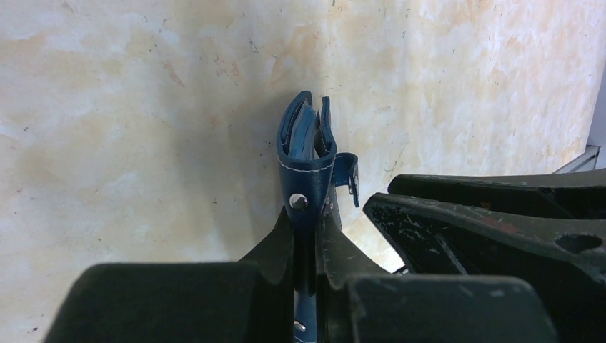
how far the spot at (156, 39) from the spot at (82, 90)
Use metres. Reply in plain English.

Going straight from the spot at (156, 39) to the spot at (82, 90) covers 0.033 metres.

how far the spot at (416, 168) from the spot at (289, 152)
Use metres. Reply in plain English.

Going straight from the spot at (416, 168) to the spot at (289, 152) covers 0.161 metres.

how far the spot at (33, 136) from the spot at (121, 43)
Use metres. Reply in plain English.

Going straight from the spot at (33, 136) to the spot at (121, 43) covers 0.045 metres.

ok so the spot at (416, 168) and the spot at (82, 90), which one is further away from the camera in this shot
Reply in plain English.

Of the spot at (416, 168) and the spot at (82, 90), the camera is farther from the spot at (416, 168).

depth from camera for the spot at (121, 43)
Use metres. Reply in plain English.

The estimated depth of the spot at (121, 43) from the camera is 0.114 metres.

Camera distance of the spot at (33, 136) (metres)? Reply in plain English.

By my estimate, the spot at (33, 136) is 0.106 metres from the camera.

